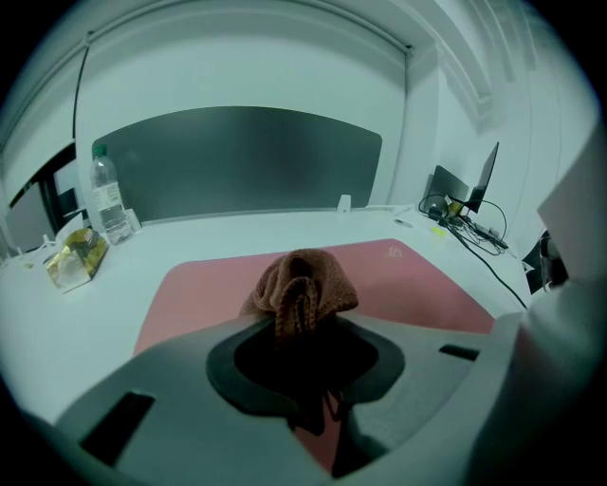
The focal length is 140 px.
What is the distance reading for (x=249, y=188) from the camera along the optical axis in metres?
0.314

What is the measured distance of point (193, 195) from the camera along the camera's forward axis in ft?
0.895

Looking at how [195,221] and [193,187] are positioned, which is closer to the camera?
[193,187]

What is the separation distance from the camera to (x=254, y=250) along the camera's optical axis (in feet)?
0.748

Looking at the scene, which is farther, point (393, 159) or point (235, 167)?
point (393, 159)

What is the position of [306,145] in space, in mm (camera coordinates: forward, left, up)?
(300, -9, 227)

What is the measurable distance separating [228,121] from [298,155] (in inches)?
6.75

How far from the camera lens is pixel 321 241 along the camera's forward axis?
0.271m

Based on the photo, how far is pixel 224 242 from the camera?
238 millimetres

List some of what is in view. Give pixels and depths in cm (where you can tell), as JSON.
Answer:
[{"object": "water bottle", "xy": [106, 199]}, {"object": "bunched brown cloth", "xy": [303, 282], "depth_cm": 8.6}, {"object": "yellow crumpled packet", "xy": [74, 258]}]

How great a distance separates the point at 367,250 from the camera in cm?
25.4

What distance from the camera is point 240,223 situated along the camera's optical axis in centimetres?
30.6

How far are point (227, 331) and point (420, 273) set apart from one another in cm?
27.8

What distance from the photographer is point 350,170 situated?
37.0cm

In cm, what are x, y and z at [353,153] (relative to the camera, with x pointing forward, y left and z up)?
(34.4, -13.8, 24.3)

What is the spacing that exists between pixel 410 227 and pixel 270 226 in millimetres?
426

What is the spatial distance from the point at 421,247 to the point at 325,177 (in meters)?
0.302

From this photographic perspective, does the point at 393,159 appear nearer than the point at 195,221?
No
